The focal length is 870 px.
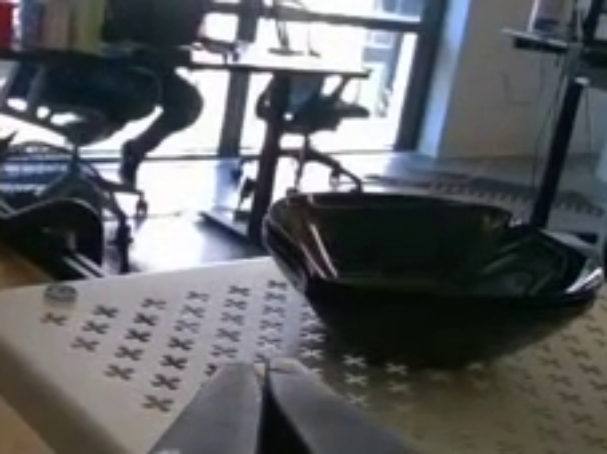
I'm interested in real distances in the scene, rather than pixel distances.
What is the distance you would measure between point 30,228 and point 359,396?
1.814ft

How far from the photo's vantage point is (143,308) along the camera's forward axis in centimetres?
24.5

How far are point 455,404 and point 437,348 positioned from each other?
1.5cm

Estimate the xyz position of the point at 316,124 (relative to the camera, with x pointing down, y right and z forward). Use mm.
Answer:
(-489, 44, 4199)

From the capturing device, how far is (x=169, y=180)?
414.0 centimetres

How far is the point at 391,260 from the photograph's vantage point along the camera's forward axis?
26.9 centimetres

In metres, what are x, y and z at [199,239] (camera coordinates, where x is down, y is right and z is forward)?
(0.054, -0.469, 3.768)

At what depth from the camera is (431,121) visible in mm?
5746

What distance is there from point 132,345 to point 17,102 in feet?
11.372

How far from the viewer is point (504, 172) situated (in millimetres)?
5727

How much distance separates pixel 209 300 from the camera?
10.33 inches

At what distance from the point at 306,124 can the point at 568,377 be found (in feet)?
12.962

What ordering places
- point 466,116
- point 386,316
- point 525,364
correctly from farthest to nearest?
point 466,116, point 525,364, point 386,316

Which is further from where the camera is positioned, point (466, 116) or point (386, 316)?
point (466, 116)

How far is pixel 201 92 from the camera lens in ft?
11.370

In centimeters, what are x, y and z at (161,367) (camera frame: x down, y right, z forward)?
(3.5, -3.6, 21.2)

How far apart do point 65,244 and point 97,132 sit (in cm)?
281.8

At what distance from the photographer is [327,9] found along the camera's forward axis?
4.967 meters

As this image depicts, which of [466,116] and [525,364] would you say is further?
[466,116]

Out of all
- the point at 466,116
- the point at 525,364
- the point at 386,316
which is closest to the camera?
the point at 386,316

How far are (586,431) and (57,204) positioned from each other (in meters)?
0.578

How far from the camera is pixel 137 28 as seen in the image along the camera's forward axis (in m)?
2.930
